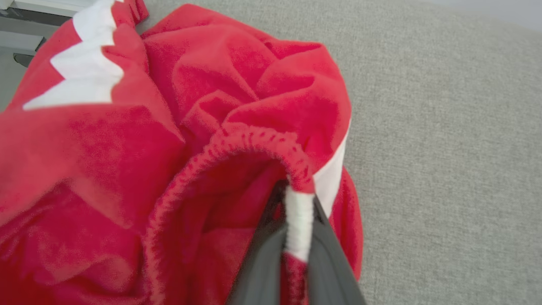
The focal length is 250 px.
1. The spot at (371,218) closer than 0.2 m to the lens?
Yes.
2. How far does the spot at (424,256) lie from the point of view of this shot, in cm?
11.0 cm.
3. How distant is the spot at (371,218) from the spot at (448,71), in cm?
11.3 cm.
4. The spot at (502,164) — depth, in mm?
127 mm.
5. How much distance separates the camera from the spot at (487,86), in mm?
149 mm.
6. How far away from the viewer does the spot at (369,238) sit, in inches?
4.5 in.
